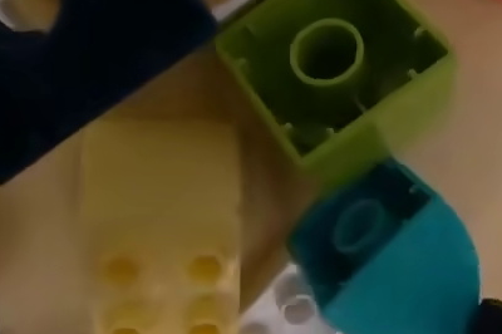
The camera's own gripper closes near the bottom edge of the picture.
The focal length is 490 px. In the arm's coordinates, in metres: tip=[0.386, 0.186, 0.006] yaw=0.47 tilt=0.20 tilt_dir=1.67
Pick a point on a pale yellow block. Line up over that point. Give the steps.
Pale yellow block: pixel (162, 234)
Going straight down, the gripper lands at: (226, 304)
Gap right in the picture ≈ -0.013 m
Gap up in the picture ≈ 0.017 m
Picture right, in the arm's axes = (cos(yaw), sin(yaw)) = (cos(0.47), sin(0.47)) = (0.892, 0.453)
Picture up, in the arm's axes = (-sin(yaw), cos(yaw)) = (-0.453, 0.892)
Move = gap right · picture right + gap up · picture up = -0.013 · (0.892, 0.453) + 0.017 · (-0.453, 0.892) = (-0.019, 0.009) m
Target = tip + move = (0.386, 0.186) + (-0.019, 0.009) = (0.367, 0.195) m
Distance to move = √((-0.019)² + 0.009²) = 0.021 m
Lined up before moving (within 0.02 m)? 0.021 ≥ 0.02, so no
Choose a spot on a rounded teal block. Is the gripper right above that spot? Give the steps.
Rounded teal block: pixel (398, 276)
Going straight down, the gripper lands at: (226, 304)
Gap right in the picture ≈ 0.033 m
Gap up in the picture ≈ 0.009 m
Picture right, in the arm's axes = (cos(yaw), sin(yaw)) = (cos(0.47), sin(0.47)) = (0.892, 0.453)
Picture up, in the arm's axes = (-sin(yaw), cos(yaw)) = (-0.453, 0.892)
Move = gap right · picture right + gap up · picture up = 0.033 · (0.892, 0.453) + 0.009 · (-0.453, 0.892) = (0.025, 0.023) m
Target = tip + move = (0.386, 0.186) + (0.025, 0.023) = (0.411, 0.209) m
Distance to move = √(0.025² + 0.023²) = 0.034 m
Lined up (within 0.02 m)? 0.034 ≥ 0.02, so no
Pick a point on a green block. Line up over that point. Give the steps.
Green block: pixel (335, 57)
Going straight down, the gripper lands at: (226, 304)
Gap right in the picture ≈ 0.021 m
Gap up in the picture ≈ 0.051 m
Picture right, in the arm's axes = (cos(yaw), sin(yaw)) = (cos(0.47), sin(0.47)) = (0.892, 0.453)
Picture up, in the arm's axes = (-sin(yaw), cos(yaw)) = (-0.453, 0.892)
Move = gap right · picture right + gap up · picture up = 0.021 · (0.892, 0.453) + 0.051 · (-0.453, 0.892) = (-0.004, 0.055) m
Target = tip + move = (0.386, 0.186) + (-0.004, 0.055) = (0.382, 0.241) m
Distance to move = √((-0.004)² + 0.055²) = 0.055 m
Lined up before moving (within 0.02 m)? 0.055 ≥ 0.02, so no
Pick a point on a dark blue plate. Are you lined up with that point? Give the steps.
Dark blue plate: pixel (67, 107)
Going straight down, the gripper lands at: (226, 304)
Gap right in the picture ≈ -0.020 m
Gap up in the picture ≈ 0.048 m
Picture right, in the arm's axes = (cos(yaw), sin(yaw)) = (cos(0.47), sin(0.47)) = (0.892, 0.453)
Picture up, in the arm's axes = (-sin(yaw), cos(yaw)) = (-0.453, 0.892)
Move = gap right · picture right + gap up · picture up = -0.020 · (0.892, 0.453) + 0.048 · (-0.453, 0.892) = (-0.040, 0.034) m
Target = tip + move = (0.386, 0.186) + (-0.040, 0.034) = (0.346, 0.220) m
Distance to move = √((-0.040)² + 0.034²) = 0.052 m
Lined up (within 0.02 m)? 0.052 ≥ 0.02, so no
